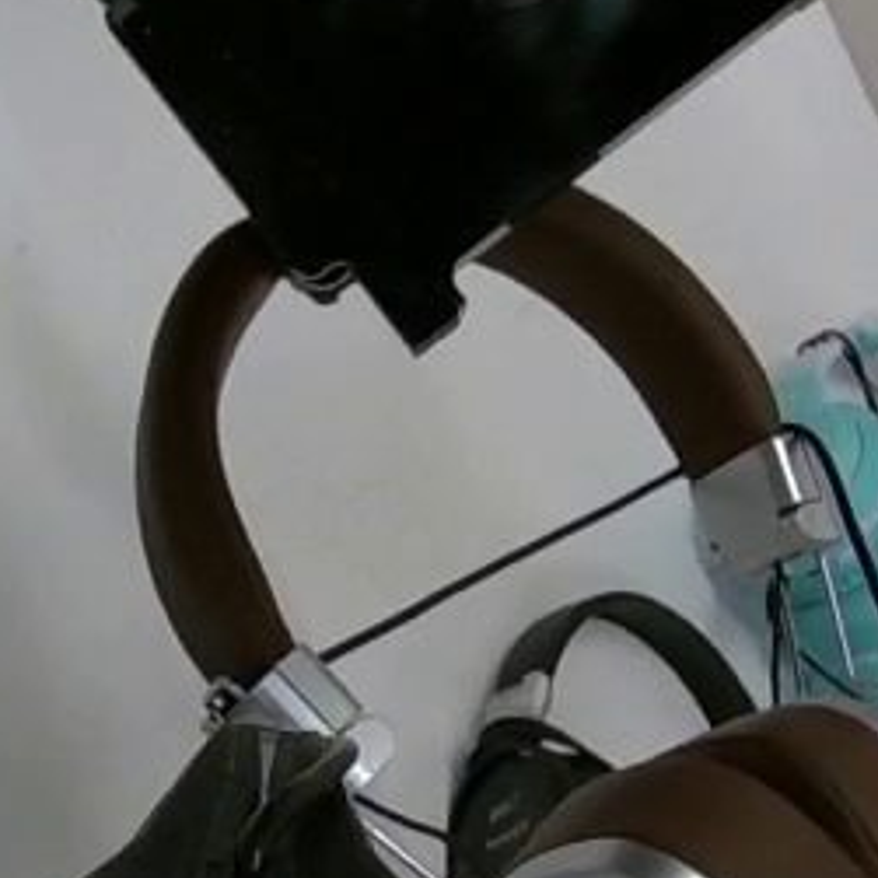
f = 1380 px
**In Hebrew reading order, which of the dark brown headband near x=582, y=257 or the silver joint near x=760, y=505 would be read last?**
the dark brown headband

**If the robot clears objects from left to right in the image, which does it pick first, the silver joint or the dark brown headband?**
the dark brown headband

